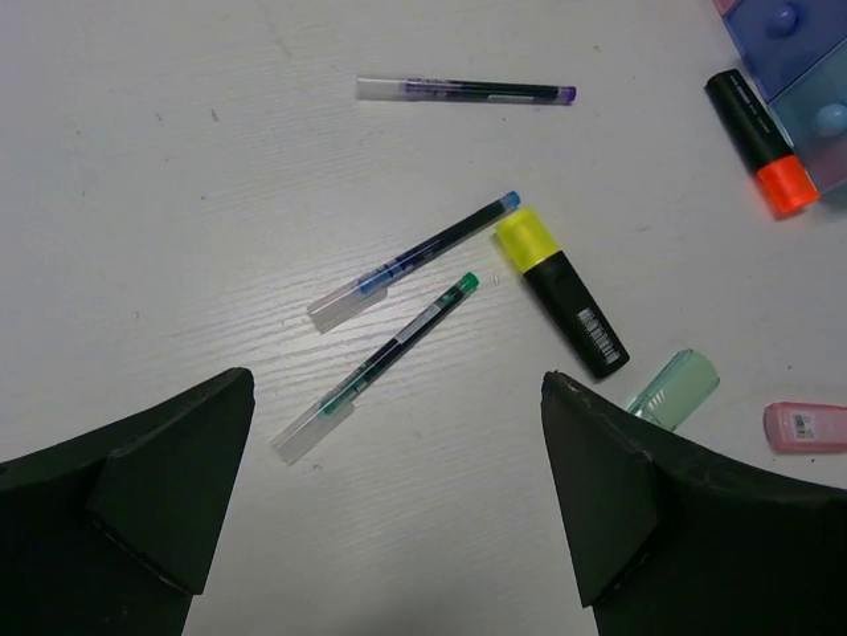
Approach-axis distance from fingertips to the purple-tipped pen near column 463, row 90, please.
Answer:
238 mm
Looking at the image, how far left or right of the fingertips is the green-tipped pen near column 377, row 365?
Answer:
Left by 14 mm
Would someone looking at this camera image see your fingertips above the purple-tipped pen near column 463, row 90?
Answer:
No
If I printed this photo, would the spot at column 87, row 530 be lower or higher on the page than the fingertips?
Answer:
Lower
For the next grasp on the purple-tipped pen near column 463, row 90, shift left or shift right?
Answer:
Right
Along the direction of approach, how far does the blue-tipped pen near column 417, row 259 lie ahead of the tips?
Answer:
133 mm
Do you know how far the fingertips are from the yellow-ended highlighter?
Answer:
169 mm
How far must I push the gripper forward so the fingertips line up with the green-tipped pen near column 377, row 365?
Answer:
77 mm
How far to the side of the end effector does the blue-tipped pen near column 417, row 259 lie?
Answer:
Right by 7 mm
